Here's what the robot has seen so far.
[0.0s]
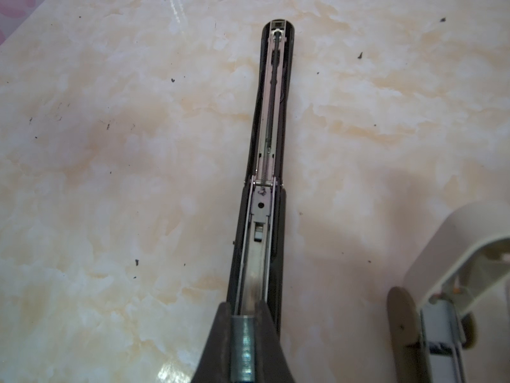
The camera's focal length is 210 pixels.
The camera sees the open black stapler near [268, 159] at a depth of 15.5 cm.
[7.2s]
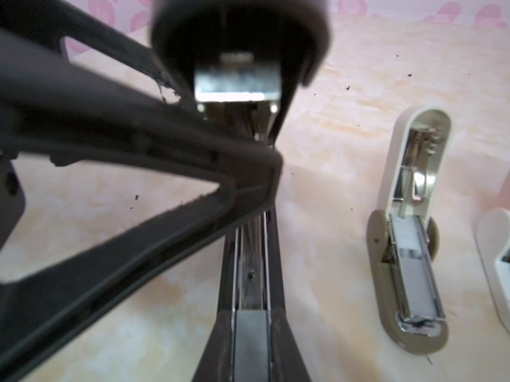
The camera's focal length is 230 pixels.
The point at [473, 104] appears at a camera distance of 24.1 cm.
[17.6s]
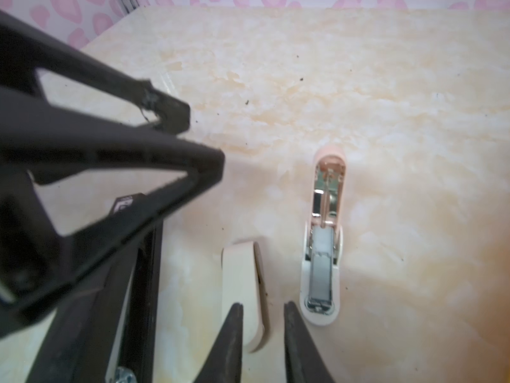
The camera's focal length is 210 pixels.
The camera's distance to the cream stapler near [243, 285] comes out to 13.4 cm.
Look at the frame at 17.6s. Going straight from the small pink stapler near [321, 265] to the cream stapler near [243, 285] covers 5.6 cm.
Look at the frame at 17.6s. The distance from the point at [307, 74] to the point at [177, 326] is 31.0 cm.
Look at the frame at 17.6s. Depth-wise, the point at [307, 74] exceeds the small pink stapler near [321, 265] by 14.7 cm.
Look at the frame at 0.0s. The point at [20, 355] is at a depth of 13.6 cm.
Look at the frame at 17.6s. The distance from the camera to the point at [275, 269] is 17.0 cm.
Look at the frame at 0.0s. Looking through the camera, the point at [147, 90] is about 20.8 cm away.
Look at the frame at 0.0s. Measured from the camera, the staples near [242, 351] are 7.4 cm away.
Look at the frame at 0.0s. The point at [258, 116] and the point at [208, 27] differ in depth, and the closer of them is the point at [258, 116].
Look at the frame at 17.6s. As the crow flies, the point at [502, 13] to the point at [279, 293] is 48.9 cm.
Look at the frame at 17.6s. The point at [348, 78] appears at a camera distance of 27.7 cm.
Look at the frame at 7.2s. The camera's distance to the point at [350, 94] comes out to 26.3 cm.
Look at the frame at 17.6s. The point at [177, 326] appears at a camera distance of 16.1 cm.
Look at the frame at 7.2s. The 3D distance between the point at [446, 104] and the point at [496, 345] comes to 21.6 cm.
